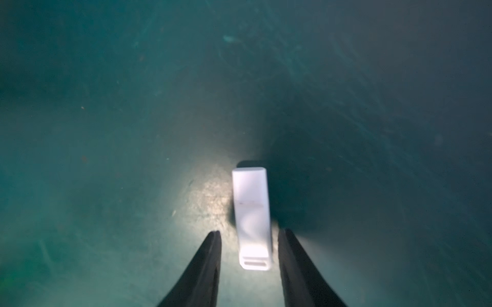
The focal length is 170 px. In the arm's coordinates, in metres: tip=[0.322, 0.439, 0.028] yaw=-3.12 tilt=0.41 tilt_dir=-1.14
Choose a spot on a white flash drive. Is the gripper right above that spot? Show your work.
White flash drive: at (250, 184)
Spot straight below the gripper: (246, 245)
Offset right in the image ~ 0.003 m
Offset up in the image ~ 0.032 m
Image right, in the arm's axes = (cos(yaw), sin(yaw)) = (cos(-3.12), sin(-3.12)) = (-1.000, -0.022)
Image up, in the arm's axes = (-sin(yaw), cos(yaw)) = (0.022, -1.000)
Move = offset right * image right + offset up * image up = 0.003 * (-1.000, -0.022) + 0.032 * (0.022, -1.000) = (-0.002, -0.032) m
New position = tip + move = (0.322, 0.439) + (-0.002, -0.032) = (0.320, 0.407) m
Distance to move = sqrt((-0.002)**2 + (-0.032)**2) = 0.032 m
Lined up (within 0.02 m)? 0.032 >= 0.02, so no
